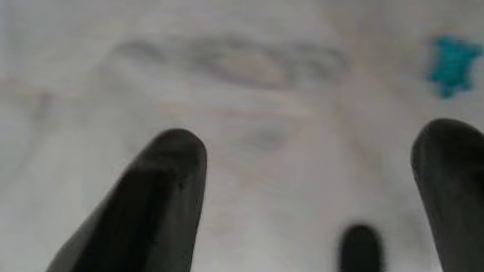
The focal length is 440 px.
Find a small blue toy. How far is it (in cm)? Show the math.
Position in the image: (454, 65)
Edges: (442, 98), (459, 39)
Span in the image = sqrt((459 - 442)**2 + (98 - 39)**2) = 61 px
Physical span ~ 9.5 cm
Depth = focal length * physical span / span in the image = 440 * 9.5 / 61 = 68.5 cm
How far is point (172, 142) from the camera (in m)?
0.089
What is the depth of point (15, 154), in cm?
78.6
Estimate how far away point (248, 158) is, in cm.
68.4
